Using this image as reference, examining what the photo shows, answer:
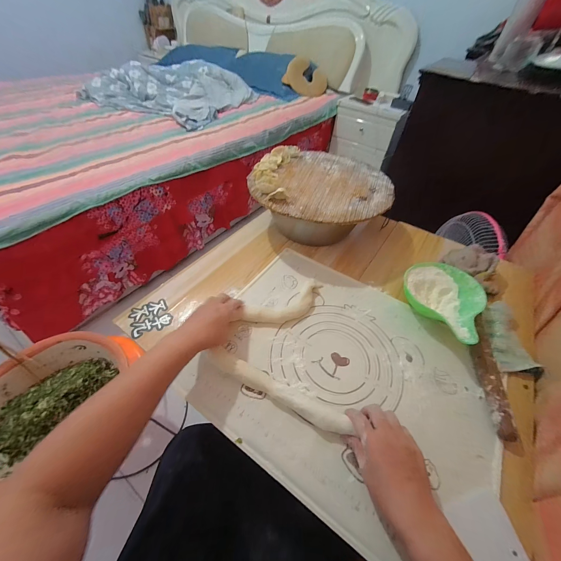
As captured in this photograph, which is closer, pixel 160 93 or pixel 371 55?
pixel 160 93

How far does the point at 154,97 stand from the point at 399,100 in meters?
1.55

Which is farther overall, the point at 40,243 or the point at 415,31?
the point at 415,31

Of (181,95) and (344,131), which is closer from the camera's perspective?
(181,95)

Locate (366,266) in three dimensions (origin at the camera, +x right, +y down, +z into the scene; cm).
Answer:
(21.5, -3.5, 62.4)

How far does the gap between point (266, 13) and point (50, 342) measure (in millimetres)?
2746

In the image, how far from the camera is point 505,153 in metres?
1.03

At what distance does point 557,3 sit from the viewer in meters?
0.93

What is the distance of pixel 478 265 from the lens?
1.910ft

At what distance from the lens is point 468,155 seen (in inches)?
45.91

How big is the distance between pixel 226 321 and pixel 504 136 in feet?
4.43

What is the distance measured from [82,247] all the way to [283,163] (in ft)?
2.49

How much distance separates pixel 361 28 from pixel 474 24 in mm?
685

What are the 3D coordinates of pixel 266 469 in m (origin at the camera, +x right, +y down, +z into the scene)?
(-0.020, 0.261, 0.344)

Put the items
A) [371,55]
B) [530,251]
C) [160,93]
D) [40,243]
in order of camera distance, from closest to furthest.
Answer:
[530,251] < [40,243] < [160,93] < [371,55]

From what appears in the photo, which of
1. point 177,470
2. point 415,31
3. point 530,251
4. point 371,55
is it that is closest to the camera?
point 177,470

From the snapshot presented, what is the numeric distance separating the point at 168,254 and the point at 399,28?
2056 millimetres

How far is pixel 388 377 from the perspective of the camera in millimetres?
432

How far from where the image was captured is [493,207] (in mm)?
1093

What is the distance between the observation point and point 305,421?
37.8 centimetres

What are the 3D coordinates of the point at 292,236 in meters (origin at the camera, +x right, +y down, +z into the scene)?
(0.032, -0.117, 0.664)

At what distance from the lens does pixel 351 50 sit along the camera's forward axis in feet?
5.82

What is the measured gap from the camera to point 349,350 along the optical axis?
464mm
